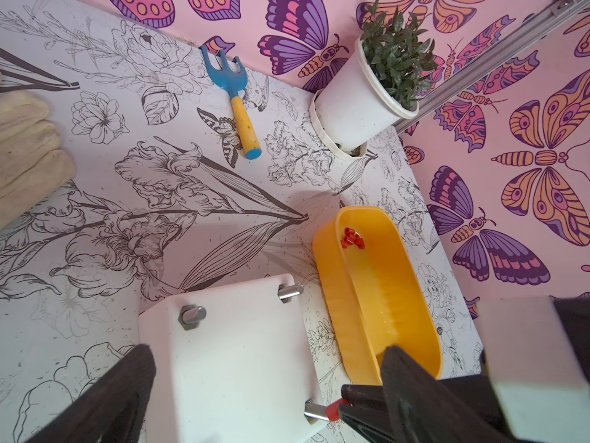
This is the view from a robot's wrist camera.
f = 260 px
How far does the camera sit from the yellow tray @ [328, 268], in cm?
37.3
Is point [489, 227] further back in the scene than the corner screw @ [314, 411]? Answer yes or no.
Yes.
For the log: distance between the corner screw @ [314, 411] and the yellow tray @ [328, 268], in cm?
19.8
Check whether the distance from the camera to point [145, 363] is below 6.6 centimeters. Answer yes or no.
No.
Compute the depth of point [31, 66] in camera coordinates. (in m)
0.238
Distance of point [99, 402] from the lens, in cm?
6.4
